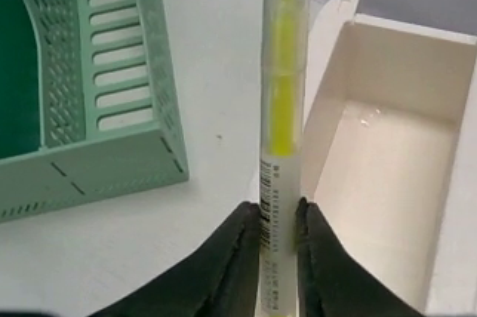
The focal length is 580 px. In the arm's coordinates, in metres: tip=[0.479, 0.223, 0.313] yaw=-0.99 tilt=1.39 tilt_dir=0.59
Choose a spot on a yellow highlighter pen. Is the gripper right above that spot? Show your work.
Yellow highlighter pen: at (285, 70)
Where the gripper would land: (277, 216)
Gap right in the image ~ 0.004 m
Gap up in the image ~ 0.018 m
Image right, in the arm's axes = (cos(yaw), sin(yaw)) = (cos(-0.99), sin(-0.99)) = (0.549, -0.836)
Image up, in the arm's axes = (-sin(yaw), cos(yaw)) = (0.836, 0.549)
Move = gap right * image right + gap up * image up = 0.004 * (0.549, -0.836) + 0.018 * (0.836, 0.549) = (0.017, 0.007) m
Target = tip + move = (0.479, 0.223) + (0.017, 0.007) = (0.496, 0.230) m
Distance to move = sqrt(0.017**2 + 0.007**2) = 0.018 m
Lined up (within 0.02 m)? 0.018 < 0.02, so yes
